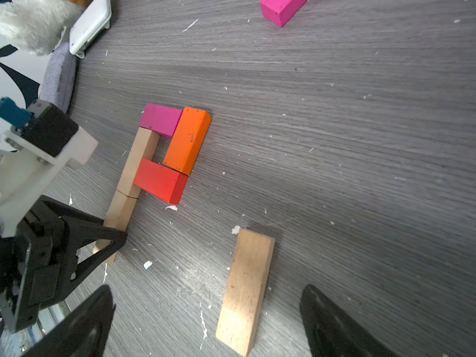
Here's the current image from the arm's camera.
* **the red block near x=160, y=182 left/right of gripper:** left
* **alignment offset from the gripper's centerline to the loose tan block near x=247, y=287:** right 25mm / down 36mm
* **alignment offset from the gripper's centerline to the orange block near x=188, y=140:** left 23mm / up 33mm
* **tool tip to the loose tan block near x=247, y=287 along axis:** 30mm
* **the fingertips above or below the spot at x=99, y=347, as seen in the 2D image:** above
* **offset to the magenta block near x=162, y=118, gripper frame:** left 55mm / up 46mm / forward 162mm
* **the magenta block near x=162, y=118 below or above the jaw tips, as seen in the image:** above
